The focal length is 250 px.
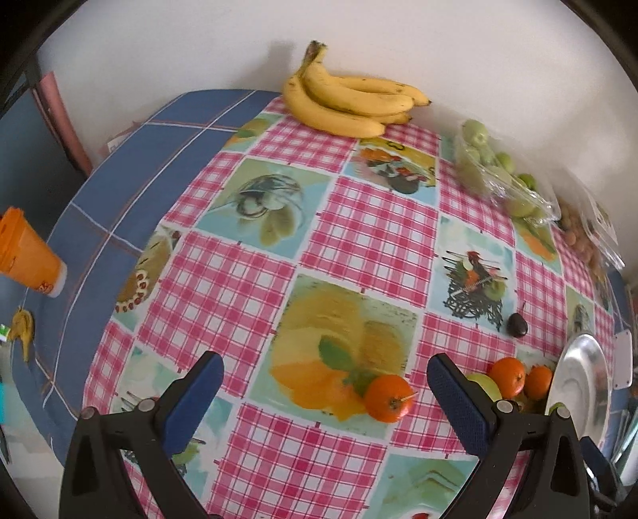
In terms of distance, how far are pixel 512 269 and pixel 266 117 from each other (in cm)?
42.3

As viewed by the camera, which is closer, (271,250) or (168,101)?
(271,250)

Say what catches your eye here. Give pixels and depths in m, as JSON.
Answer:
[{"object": "lone orange", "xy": [388, 398], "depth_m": 0.154}]

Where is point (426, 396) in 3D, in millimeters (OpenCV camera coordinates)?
(89, 101, 183)

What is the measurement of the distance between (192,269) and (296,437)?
178 mm

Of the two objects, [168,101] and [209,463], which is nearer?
[209,463]

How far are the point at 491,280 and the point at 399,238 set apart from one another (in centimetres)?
12.1

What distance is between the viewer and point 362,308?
21.1 cm

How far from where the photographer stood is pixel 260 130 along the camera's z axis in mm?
306

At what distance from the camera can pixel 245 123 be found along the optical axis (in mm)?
315

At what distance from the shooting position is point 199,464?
14.3 centimetres

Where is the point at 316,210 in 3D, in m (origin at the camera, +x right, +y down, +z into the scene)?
(-0.008, -0.073, 0.248)

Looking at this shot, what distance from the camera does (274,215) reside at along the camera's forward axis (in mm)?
243

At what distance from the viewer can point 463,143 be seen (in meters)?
0.244

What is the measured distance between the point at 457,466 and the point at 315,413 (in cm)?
15.1

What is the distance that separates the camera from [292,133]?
307 millimetres

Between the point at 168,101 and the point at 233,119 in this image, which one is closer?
the point at 233,119

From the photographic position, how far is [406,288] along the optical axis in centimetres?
22.1
